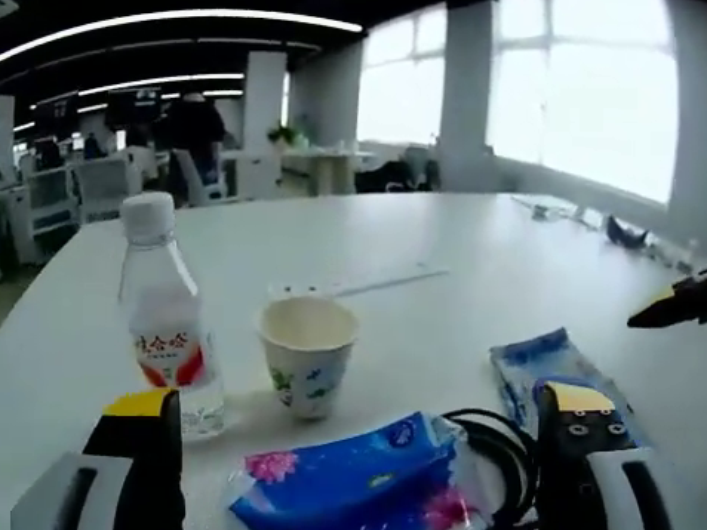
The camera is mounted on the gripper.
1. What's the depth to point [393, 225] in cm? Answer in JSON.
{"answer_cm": 73.6}
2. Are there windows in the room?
Yes, there are bright windows along the wall.
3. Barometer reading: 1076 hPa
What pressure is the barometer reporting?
1076 hPa
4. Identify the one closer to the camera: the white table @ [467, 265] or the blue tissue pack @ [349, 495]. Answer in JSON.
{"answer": "blue tissue pack"}
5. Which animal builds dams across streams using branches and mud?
The beaver
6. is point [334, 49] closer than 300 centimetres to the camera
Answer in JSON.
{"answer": false}
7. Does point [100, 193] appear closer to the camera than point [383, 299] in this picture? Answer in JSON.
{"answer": false}
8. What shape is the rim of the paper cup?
The rim of the cup is round.
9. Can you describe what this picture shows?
A robot gripper is over a white table holding a clear bottle, a paper cup, a black cable and blue packets, with an office in the background.
